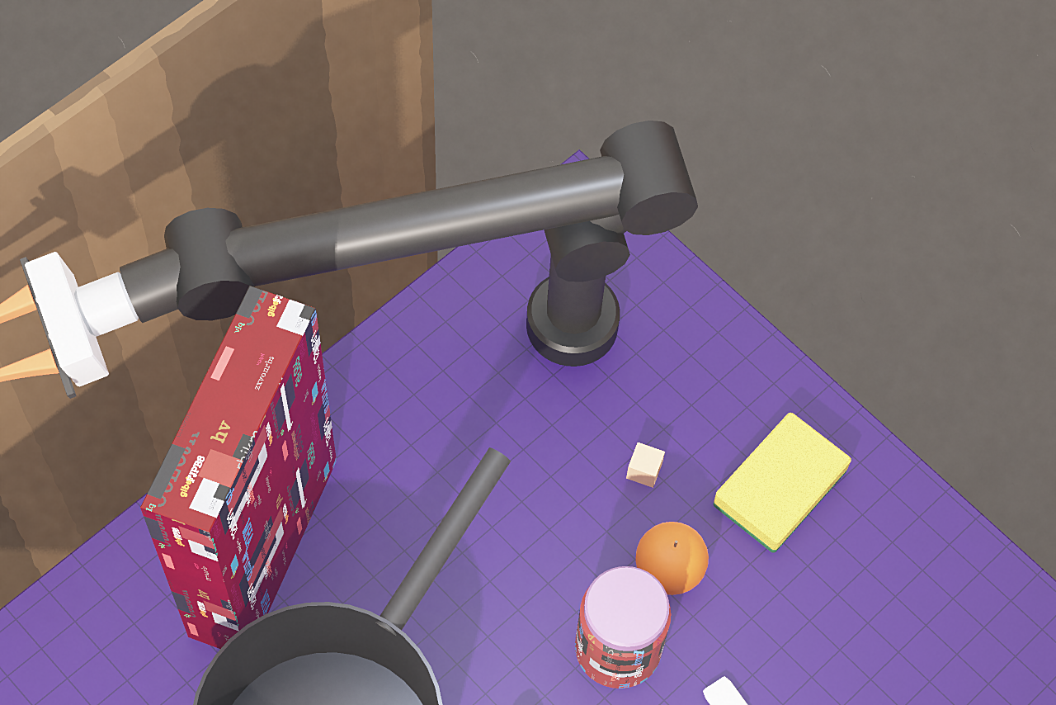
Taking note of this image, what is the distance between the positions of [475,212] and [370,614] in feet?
1.112

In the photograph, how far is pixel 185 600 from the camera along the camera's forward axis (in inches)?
65.33

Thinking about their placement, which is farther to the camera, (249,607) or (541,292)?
(541,292)

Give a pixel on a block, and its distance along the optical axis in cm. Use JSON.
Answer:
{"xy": [645, 465], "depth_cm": 181.1}

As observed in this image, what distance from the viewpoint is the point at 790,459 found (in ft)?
5.958

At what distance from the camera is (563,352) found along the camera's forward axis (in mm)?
1854

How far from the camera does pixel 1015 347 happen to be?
2.700m

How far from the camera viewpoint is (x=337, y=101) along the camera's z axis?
206.3 cm

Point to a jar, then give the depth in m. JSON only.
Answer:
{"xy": [622, 627], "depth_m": 1.653}

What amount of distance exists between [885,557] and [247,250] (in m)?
0.625

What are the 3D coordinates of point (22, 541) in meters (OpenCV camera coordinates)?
(-0.558, 0.209, 2.242)

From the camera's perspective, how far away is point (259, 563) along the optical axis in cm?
167.1

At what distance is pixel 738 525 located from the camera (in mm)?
1812

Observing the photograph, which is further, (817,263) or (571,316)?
(817,263)

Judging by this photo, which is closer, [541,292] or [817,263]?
[541,292]

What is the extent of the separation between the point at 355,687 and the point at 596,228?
1.447ft

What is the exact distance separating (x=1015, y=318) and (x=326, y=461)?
4.116ft

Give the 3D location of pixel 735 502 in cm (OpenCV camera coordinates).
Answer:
(18.3, 13.2, 179.6)

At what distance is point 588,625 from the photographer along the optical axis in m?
1.662
